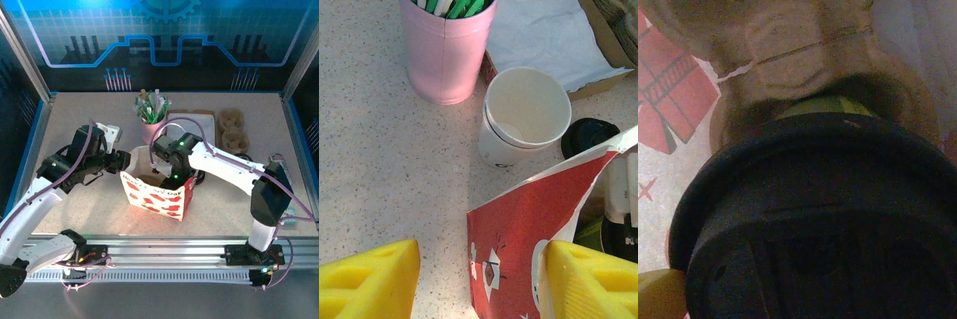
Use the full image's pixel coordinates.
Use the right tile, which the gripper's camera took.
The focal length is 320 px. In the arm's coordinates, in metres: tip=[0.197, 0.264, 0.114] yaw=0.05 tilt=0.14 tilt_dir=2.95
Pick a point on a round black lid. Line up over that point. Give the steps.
Round black lid: at (828, 240)
Going straight down, the gripper lands at: (813, 280)
Offset right in the picture ≈ 0.005 m
Offset up in the picture ≈ 0.025 m
Picture right, in the arm's axes = (cos(yaw), sin(yaw)) = (cos(0.05), sin(0.05)) = (0.999, 0.050)
Picture up, in the arm's axes = (-sin(yaw), cos(yaw)) = (-0.050, 0.999)
Move = offset right × picture right + offset up × picture up = 0.005 × (0.999, 0.050) + 0.025 × (-0.050, 0.999) = (0.004, 0.025) m
New position = tip + move = (0.197, 0.264) + (0.004, 0.025) = (0.201, 0.289) m
Length of the move = √(0.004² + 0.025²) = 0.025 m
Already lined up (within 0.02 m)? 0.025 ≥ 0.02, so no
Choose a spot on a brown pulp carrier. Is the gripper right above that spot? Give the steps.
Brown pulp carrier: at (792, 28)
Going straight down, the gripper lands at: (813, 280)
Offset right in the picture ≈ -0.017 m
Offset up in the picture ≈ 0.066 m
Picture right, in the arm's axes = (cos(yaw), sin(yaw)) = (cos(0.05), sin(0.05)) = (0.999, 0.050)
Picture up, in the arm's axes = (-sin(yaw), cos(yaw)) = (-0.050, 0.999)
Move = offset right × picture right + offset up × picture up = -0.017 × (0.999, 0.050) + 0.066 × (-0.050, 0.999) = (-0.020, 0.065) m
New position = tip + move = (0.197, 0.264) + (-0.020, 0.065) = (0.177, 0.329) m
Length of the move = √((-0.020)² + 0.065²) = 0.068 m
Lined up (within 0.02 m)? 0.068 ≥ 0.02, so no
